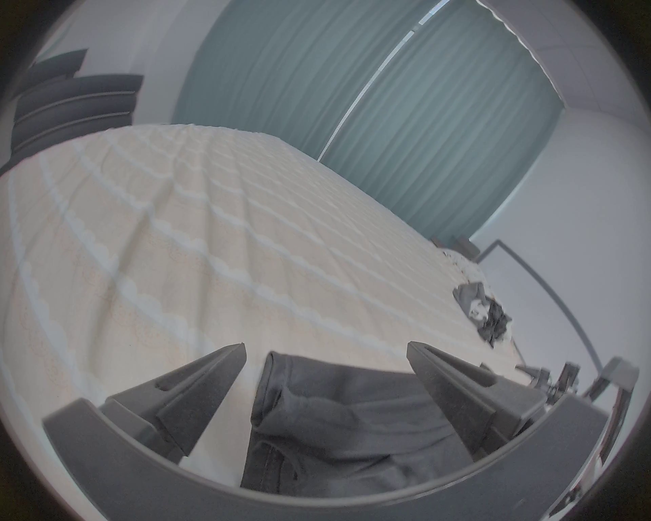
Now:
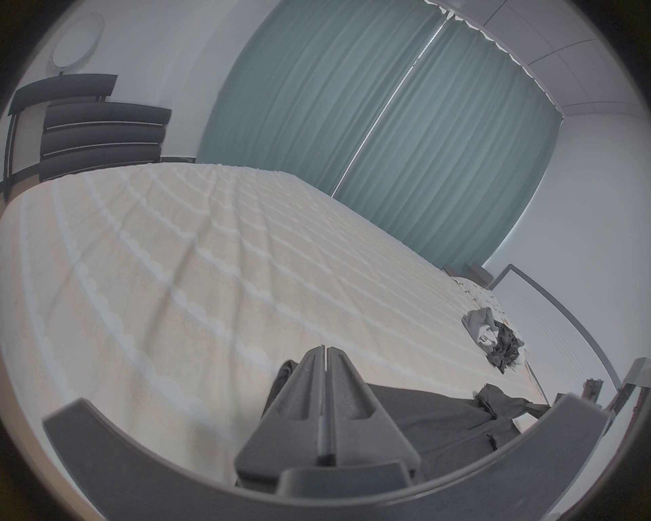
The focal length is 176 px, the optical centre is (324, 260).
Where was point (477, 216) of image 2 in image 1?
[468, 189]
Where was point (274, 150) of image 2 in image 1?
[255, 111]
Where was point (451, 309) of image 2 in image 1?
[442, 282]
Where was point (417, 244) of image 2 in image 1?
[406, 213]
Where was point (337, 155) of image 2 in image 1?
[324, 117]
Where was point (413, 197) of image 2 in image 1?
[404, 165]
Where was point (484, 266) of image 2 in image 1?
[471, 239]
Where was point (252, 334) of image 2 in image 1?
[224, 332]
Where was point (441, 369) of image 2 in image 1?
[441, 349]
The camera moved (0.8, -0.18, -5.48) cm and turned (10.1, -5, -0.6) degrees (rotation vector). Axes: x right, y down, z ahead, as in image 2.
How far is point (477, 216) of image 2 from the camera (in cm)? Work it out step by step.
Same point in image 1: (468, 189)
Lens distortion: too large to triangulate
Estimated depth ≈ 135.9 cm
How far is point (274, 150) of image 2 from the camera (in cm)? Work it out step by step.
Same point in image 1: (255, 111)
Lens distortion: too large to triangulate
Estimated depth ≈ 144.1 cm
